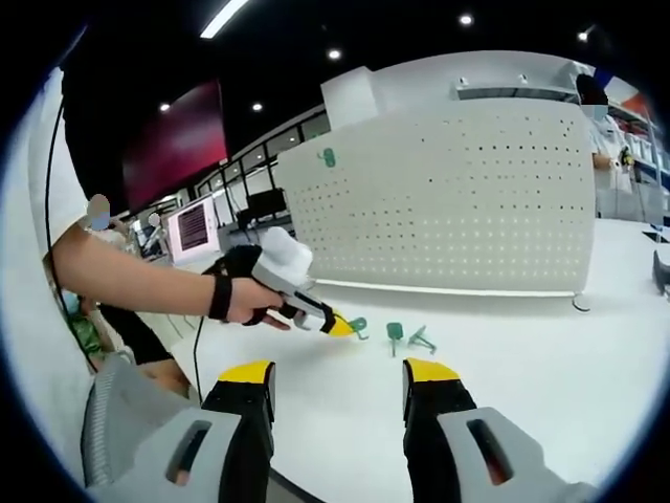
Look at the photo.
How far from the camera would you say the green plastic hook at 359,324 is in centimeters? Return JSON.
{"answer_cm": 35.2}

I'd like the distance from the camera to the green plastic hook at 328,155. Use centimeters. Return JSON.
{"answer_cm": 45.0}

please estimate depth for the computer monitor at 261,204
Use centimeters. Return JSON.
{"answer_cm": 282.7}

